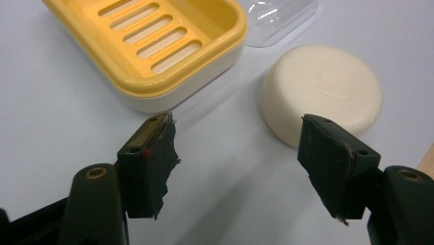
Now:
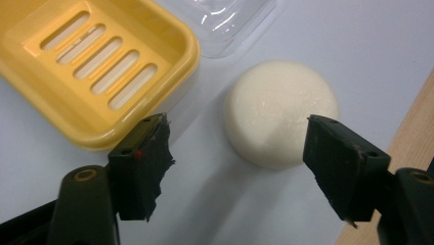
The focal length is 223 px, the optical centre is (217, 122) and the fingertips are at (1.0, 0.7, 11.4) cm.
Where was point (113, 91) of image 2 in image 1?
[156, 58]
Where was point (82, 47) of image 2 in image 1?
[135, 19]
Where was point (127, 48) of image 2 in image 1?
[176, 25]
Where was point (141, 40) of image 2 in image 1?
[190, 20]
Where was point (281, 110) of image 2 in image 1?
[325, 85]
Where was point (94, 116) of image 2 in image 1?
[136, 76]
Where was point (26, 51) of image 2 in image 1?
[85, 15]
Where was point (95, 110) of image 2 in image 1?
[137, 70]
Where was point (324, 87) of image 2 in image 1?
[368, 72]
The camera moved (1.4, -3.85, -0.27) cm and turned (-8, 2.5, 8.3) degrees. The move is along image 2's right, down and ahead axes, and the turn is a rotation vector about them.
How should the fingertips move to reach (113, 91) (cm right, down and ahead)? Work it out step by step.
Match in image 1: (156, 58)
Lens distortion: small
Corrected for the turn = (156, 58) rotated by (8, -2.5, -8.3) degrees = (131, 33)
Disparity in y = 33 - 91 = -58 px
Pixels from centre = 33 - 122 = -89 px
Depth = (focal length · move down - pixels from centre · move ahead) / disparity = (223 · (-3.85) - (-89) · (-0.27)) / (-58) = (-858.55 - 24.03) / (-58) = -882.58 / (-58) = 15.2 cm
Right of the camera = (x - centre x) · depth / focal length = (113 - 217) · 15.2 / 223 = -7.1 cm
Down from the camera = (y - centre y) · depth / focal length = (91 - 122) · 15.2 / 223 = -2.1 cm
From the fingertips = (right, down, depth) - fingertips = (-7.1, -2.1, 15.2) - (1.0, 0.7, 11.4) = (-8.1, -2.8, 3.8) cm
Would closing now pinch that exact spot? no
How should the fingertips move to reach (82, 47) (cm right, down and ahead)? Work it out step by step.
Match in image 1: (135, 19)
Lens distortion: small
Corrected for the turn = (135, 19) rotated by (8, -2.5, -8.3) degrees = (99, -9)
Disparity in y = -9 - 47 = -56 px
Pixels from centre = -9 - 122 = -131 px
Depth = (focal length · move down - pixels from centre · move ahead) / disparity = (223 · (-3.85) - (-131) · (-0.27)) / (-56) = (-858.55 - 35.37) / (-56) = -893.92 / (-56) = 16.0 cm
Right of the camera ≈ -9.8 cm
Down from the camera ≈ -5.5 cm
From the fingertips = (right, down, depth) - fingertips = (-9.8, -5.5, 16.0) - (1.0, 0.7, 11.4) = (-10.8, -6.2, 4.6) cm
Would closing now pinch that exact spot? no
